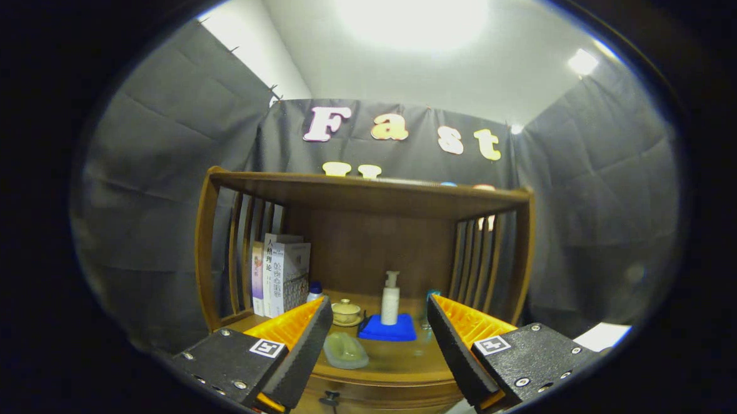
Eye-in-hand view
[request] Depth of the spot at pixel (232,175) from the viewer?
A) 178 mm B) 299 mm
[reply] B) 299 mm
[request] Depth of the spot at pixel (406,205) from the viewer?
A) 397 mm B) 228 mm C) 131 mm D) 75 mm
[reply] A) 397 mm
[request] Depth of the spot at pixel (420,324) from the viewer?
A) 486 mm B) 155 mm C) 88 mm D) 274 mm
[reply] A) 486 mm
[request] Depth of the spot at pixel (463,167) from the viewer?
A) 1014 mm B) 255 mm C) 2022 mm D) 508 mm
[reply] A) 1014 mm
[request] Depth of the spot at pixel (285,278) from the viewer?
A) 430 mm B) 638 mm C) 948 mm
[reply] A) 430 mm
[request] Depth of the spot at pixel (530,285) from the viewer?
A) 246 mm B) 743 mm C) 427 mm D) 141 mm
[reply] B) 743 mm
